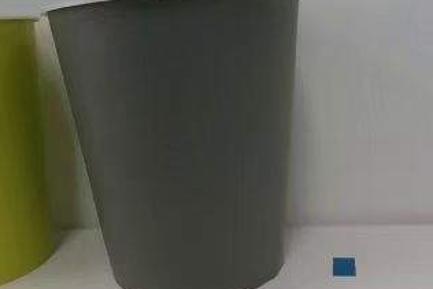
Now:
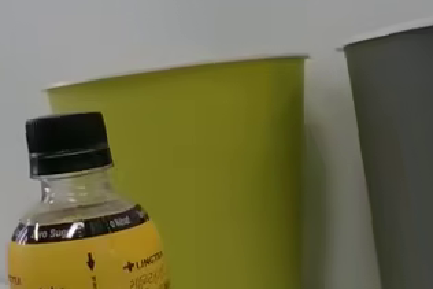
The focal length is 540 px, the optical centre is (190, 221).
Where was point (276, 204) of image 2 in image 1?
[10, 140]
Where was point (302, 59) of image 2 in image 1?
[26, 21]
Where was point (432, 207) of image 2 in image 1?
[103, 137]
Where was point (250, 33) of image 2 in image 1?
out of view
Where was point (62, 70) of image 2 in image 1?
out of view
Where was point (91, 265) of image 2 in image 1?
out of view
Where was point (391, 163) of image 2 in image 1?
[78, 105]
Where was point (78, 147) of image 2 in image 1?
out of view
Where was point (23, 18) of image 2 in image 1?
out of view
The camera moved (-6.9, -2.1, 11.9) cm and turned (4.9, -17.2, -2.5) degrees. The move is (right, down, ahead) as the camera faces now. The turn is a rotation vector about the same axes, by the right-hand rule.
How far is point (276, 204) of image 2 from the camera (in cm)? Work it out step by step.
Match in image 1: (10, 140)
Lens distortion: small
Corrected for the turn = (10, 140) rotated by (-4.9, 17.2, 2.5) degrees = (182, 186)
Disparity in x = 182 - 276 = -94 px
Pixels from centre = 182 - 190 = -8 px
Depth = (focal length * move right - pixels from centre * move ahead) / disparity = (540 * (-6.9) - (-8) * 11.9) / (-94) = (-3726 - (-95.2)) / (-94) = -3630.8 / (-94) = 38.6 cm
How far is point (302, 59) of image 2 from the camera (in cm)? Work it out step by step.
Match in image 1: (26, 21)
Lens distortion: small
Corrected for the turn = (26, 21) rotated by (-4.9, 17.2, 2.5) degrees = (202, 76)
Disparity in x = 202 - 302 = -100 px
Pixels from centre = 202 - 190 = 12 px
Depth = (focal length * move right - pixels from centre * move ahead) / disparity = (540 * (-6.9) - 12 * 11.9) / (-100) = (-3726 - 142.8) / (-100) = -3868.8 / (-100) = 38.7 cm
